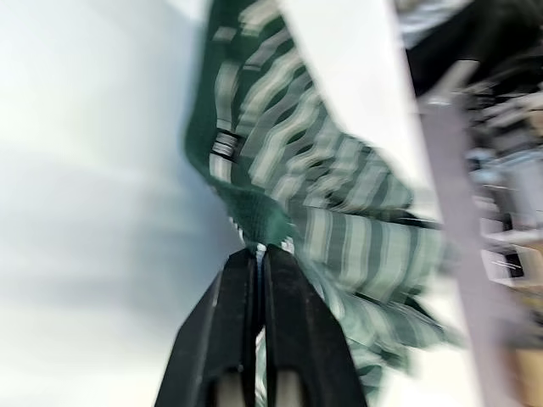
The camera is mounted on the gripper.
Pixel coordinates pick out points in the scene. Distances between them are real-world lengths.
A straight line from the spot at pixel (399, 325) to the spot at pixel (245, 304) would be 0.208m long.
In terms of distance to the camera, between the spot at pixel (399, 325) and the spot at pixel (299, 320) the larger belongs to the spot at pixel (399, 325).
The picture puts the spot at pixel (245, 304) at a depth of 0.065m.
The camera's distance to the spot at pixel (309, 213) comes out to 0.204m.
